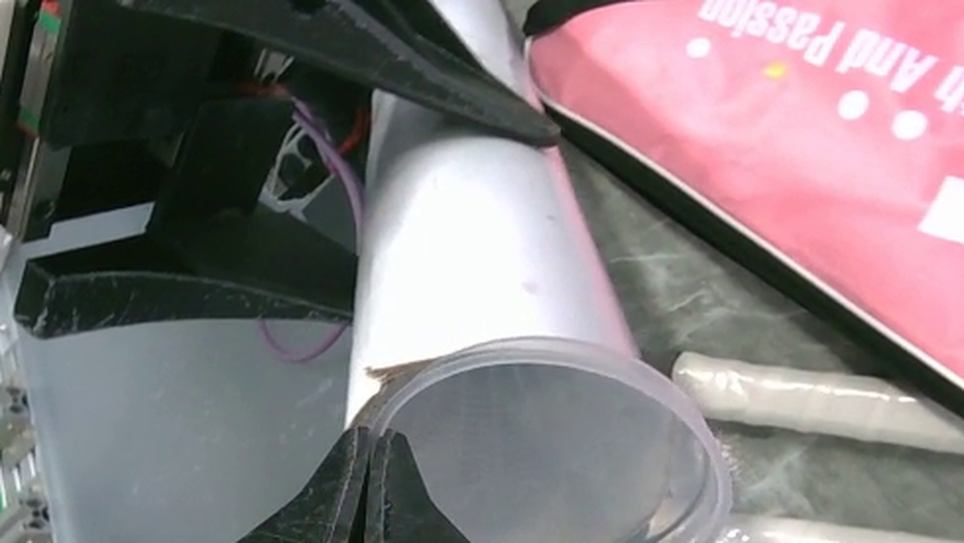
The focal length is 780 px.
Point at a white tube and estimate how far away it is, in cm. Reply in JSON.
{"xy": [841, 406], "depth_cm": 30.4}
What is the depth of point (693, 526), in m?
0.159
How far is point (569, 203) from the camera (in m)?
0.196
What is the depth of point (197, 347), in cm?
59.1
